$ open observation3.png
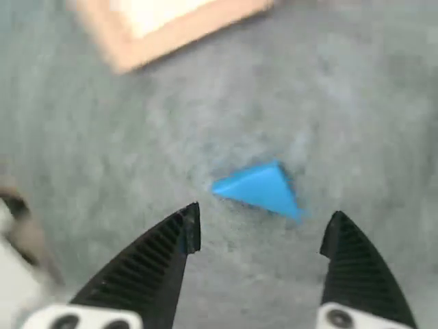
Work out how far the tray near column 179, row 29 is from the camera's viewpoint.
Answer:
Relative to the camera, the tray near column 179, row 29 sits at a depth of 11.4 cm.
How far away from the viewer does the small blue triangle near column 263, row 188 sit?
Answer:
The scene depth at the small blue triangle near column 263, row 188 is 14.5 cm.
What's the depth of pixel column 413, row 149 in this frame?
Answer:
The estimated depth of pixel column 413, row 149 from the camera is 13.8 cm.
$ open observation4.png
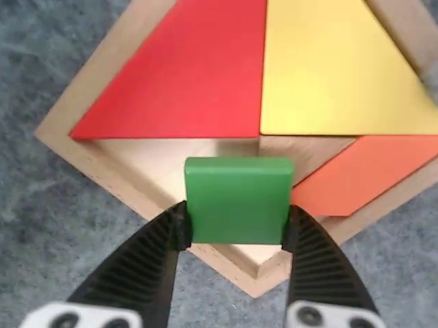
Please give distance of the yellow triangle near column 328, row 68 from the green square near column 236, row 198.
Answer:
A straight line from the yellow triangle near column 328, row 68 to the green square near column 236, row 198 would be 5.1 cm long.
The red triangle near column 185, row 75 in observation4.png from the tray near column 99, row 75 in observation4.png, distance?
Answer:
The straight-line distance between the red triangle near column 185, row 75 in observation4.png and the tray near column 99, row 75 in observation4.png is 2.8 cm.
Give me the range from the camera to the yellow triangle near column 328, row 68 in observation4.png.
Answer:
The yellow triangle near column 328, row 68 in observation4.png sits 9.8 cm from the camera.
